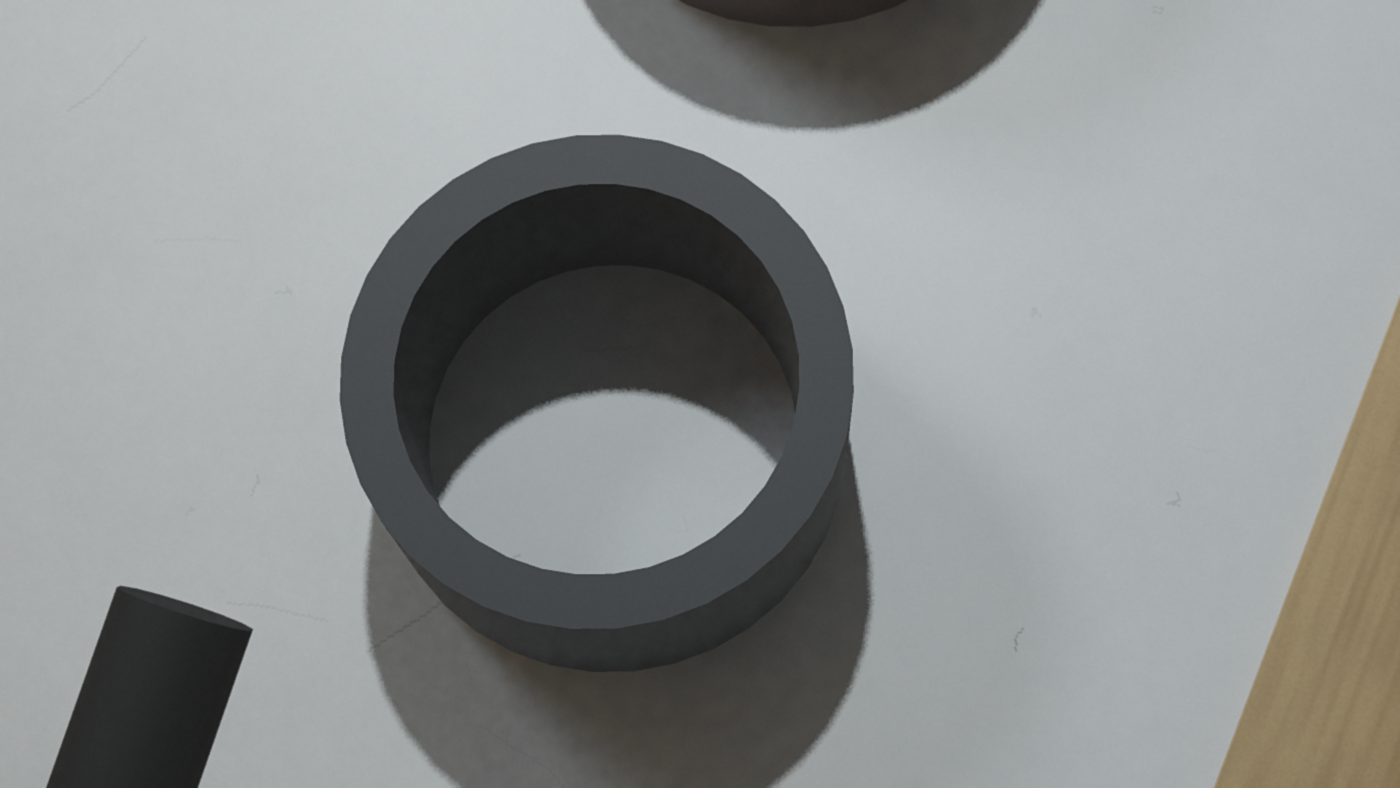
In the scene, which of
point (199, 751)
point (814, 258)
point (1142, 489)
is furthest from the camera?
point (1142, 489)

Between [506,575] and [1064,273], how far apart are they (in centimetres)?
14.0

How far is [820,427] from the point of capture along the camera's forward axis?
447mm

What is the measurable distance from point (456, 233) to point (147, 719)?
0.131 meters

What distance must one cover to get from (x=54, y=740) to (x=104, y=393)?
0.237 ft

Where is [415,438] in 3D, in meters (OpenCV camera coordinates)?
(-0.056, 0.009, 0.477)

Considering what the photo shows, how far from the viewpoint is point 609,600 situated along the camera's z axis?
0.439m

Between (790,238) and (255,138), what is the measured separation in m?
0.130

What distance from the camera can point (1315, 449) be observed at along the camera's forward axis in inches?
19.36

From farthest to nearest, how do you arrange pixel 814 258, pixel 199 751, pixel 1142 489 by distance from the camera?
pixel 1142 489
pixel 814 258
pixel 199 751

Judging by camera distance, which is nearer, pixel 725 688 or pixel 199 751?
pixel 199 751

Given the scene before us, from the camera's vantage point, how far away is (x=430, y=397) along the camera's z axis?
1.622 feet

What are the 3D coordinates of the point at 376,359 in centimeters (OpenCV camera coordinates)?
(-6.1, -0.6, 45.3)

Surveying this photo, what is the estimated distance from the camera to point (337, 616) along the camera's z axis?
0.489 metres

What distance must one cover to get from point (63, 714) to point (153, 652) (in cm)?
13.4

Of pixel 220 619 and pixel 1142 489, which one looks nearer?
pixel 220 619

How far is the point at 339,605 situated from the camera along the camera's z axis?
0.489 metres

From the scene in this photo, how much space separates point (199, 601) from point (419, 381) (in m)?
0.065

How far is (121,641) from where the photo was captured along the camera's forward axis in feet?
1.192

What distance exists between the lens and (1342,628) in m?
0.479

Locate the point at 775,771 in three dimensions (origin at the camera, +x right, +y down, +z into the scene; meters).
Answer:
(0.015, 0.075, 0.477)

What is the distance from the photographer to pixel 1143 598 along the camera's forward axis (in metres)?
0.485

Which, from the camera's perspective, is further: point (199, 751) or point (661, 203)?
point (661, 203)
